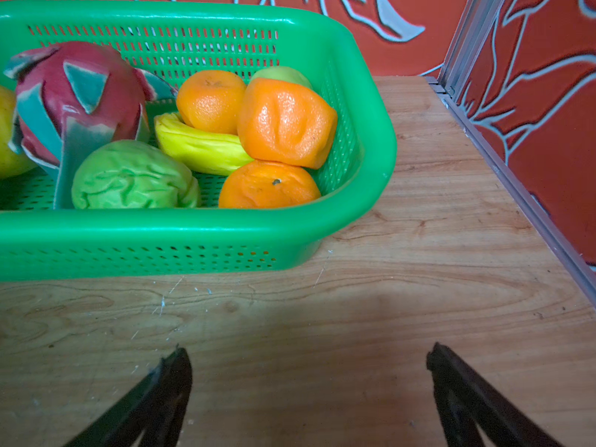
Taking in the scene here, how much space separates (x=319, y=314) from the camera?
17.4 cm

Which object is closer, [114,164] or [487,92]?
[114,164]

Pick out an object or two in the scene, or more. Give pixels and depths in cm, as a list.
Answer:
- banana (197, 149): 22.6 cm

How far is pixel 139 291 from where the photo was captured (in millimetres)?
189

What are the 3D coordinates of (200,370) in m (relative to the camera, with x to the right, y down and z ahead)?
(-0.058, 0.083, 0.157)

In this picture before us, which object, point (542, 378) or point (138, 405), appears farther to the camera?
point (542, 378)

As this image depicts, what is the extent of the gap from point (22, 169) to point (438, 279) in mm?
353

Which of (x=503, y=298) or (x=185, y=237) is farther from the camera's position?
(x=503, y=298)

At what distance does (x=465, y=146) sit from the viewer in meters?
0.29

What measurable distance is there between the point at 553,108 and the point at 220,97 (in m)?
0.34

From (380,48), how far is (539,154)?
0.27 metres

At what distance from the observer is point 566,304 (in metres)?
0.17

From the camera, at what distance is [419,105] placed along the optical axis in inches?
13.41

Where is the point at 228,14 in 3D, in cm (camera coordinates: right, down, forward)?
(-7.0, -19.6, 25.3)

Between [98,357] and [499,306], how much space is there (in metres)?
0.27

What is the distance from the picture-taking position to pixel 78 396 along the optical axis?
0.15 metres

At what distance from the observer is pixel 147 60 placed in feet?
0.92

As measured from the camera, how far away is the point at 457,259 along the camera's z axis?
19.7 cm
